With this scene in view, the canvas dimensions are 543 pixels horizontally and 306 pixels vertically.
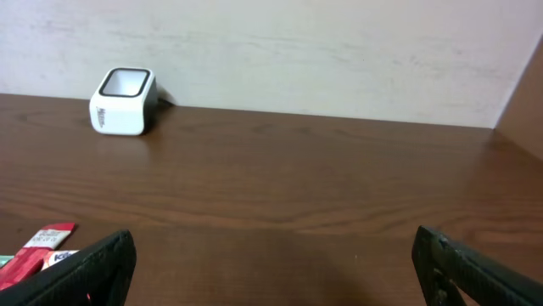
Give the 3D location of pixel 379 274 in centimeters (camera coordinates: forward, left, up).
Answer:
(27.3, -11.0, -12.3)

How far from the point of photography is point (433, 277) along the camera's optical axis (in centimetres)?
8.4

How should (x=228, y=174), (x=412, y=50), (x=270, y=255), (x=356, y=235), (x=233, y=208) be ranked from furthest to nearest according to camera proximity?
1. (x=412, y=50)
2. (x=228, y=174)
3. (x=233, y=208)
4. (x=356, y=235)
5. (x=270, y=255)

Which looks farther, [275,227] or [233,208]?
[233,208]

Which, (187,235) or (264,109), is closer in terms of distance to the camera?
(187,235)

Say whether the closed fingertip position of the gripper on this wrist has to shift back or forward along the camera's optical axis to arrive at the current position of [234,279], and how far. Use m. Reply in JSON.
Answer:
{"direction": "forward", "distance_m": 0.164}

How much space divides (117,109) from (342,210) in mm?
381

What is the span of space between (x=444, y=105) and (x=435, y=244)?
0.620m

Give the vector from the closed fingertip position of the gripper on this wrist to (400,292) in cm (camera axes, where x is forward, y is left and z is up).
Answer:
(16.3, -12.4, -9.8)

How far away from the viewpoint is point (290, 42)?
1.731 feet

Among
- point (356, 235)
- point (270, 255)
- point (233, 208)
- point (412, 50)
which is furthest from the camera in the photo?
point (412, 50)

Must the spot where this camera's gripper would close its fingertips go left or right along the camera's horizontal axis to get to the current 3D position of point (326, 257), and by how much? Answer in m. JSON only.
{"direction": "right", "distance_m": 0.060}

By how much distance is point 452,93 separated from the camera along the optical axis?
579 millimetres

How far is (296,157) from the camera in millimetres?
450

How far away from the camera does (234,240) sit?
298 mm

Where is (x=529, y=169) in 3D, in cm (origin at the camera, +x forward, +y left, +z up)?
(47.1, -45.1, -3.1)

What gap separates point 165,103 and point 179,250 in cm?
39.3

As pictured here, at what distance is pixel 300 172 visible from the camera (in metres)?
0.413

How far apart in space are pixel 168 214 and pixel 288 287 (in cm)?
16.1

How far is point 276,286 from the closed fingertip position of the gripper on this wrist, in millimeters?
185

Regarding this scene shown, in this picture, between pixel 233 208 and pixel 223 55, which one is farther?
pixel 223 55

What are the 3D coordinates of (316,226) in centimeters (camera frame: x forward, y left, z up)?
(32.3, -5.6, -8.7)

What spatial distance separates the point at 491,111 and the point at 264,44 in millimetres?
517

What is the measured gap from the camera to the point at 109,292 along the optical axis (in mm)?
83

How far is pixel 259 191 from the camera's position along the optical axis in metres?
0.370

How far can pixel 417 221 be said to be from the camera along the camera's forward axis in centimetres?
34.1

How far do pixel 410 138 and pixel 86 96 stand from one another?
26.62 inches
